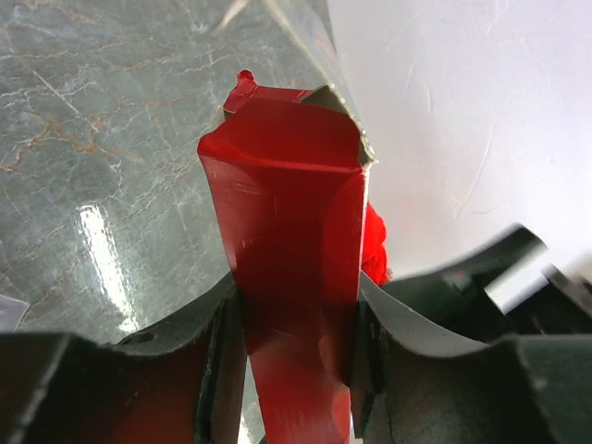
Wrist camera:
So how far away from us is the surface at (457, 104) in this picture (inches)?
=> 28.5
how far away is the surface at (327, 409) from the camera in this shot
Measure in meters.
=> 0.128
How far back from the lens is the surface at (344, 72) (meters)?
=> 0.780
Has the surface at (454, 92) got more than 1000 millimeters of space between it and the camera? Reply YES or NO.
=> NO
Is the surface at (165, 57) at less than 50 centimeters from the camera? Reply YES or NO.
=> YES
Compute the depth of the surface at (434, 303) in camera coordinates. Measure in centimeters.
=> 24.3
